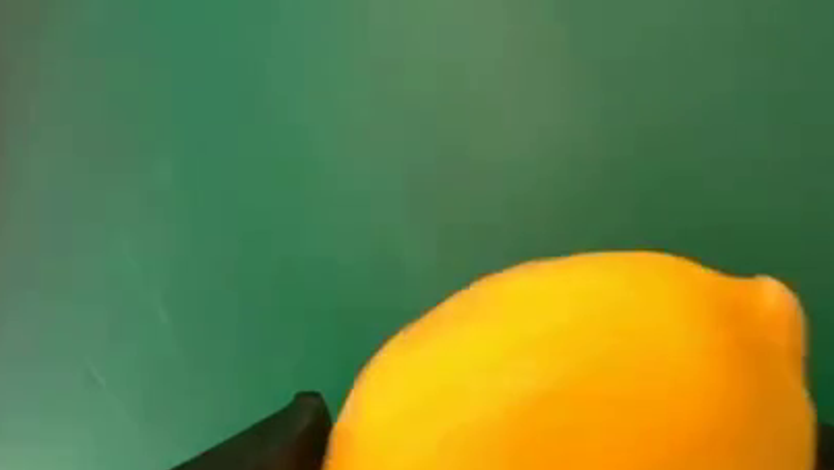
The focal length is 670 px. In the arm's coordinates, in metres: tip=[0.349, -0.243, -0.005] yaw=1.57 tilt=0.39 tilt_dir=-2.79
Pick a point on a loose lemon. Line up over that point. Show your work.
Loose lemon: pixel (566, 452)
Going straight down, the gripper lands at: (537, 422)
Gap right in the picture ≈ 0.005 m
Gap up in the picture ≈ 0.003 m
Picture right, in the arm's axes = (cos(yaw), sin(yaw)) = (cos(1.57), sin(1.57)) = (0.001, 1.000)
Picture up, in the arm's axes = (-sin(yaw), cos(yaw)) = (-1.000, 0.001)
Move = gap right · picture right + gap up · picture up = 0.005 · (0.001, 1.000) + 0.003 · (-1.000, 0.001) = (-0.003, 0.005) m
Target = tip + move = (0.349, -0.243) + (-0.003, 0.005) = (0.346, -0.238) m
Distance to move = √((-0.003)² + 0.005²) = 0.006 m
Already lined up (within 0.02 m)? 0.006 < 0.02, so yes
